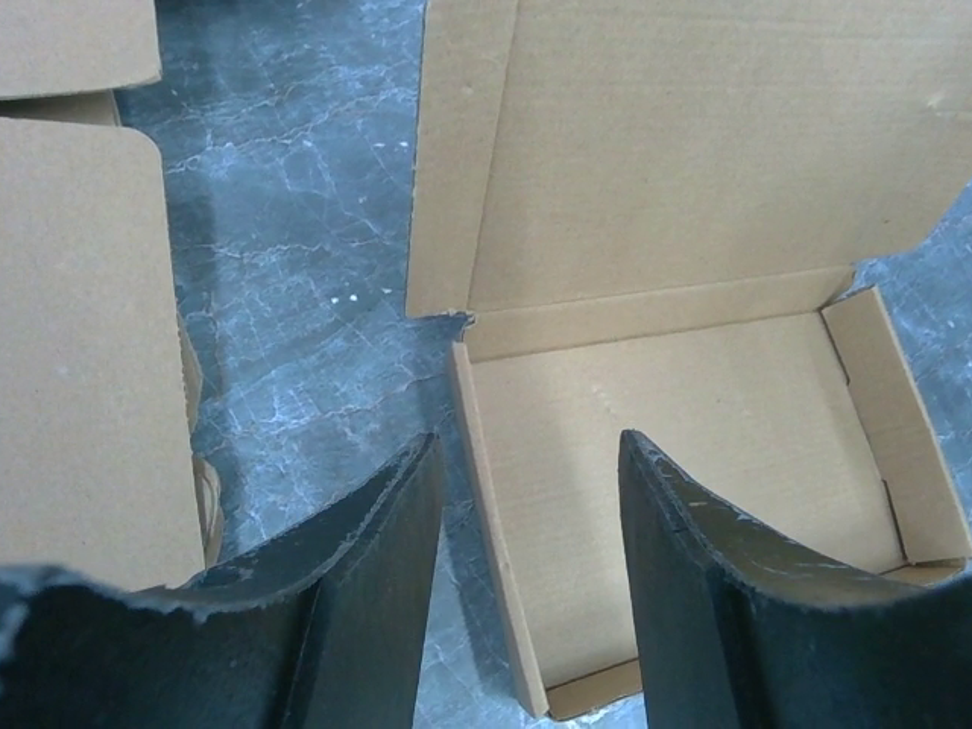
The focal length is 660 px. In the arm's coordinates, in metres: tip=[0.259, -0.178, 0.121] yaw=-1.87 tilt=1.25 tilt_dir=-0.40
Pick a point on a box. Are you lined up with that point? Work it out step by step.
Box: pixel (681, 152)
Spot straight below the gripper: (446, 512)
Gap right in the picture ≈ 0.056 m
Gap up in the picture ≈ 0.104 m
Picture right, in the arm's axes = (cos(yaw), sin(yaw)) = (cos(-1.87), sin(-1.87)) = (-0.295, -0.956)
Picture up, in the arm's axes = (-sin(yaw), cos(yaw)) = (0.956, -0.295)
Move = gap right × picture right + gap up × picture up = 0.056 × (-0.295, -0.956) + 0.104 × (0.956, -0.295) = (0.083, -0.084) m
Target = tip + move = (0.259, -0.178) + (0.083, -0.084) = (0.342, -0.262) m
Length of the move = √(0.083² + (-0.084)²) = 0.118 m
Lined up (within 0.02 m)? 0.118 ≥ 0.02, so no
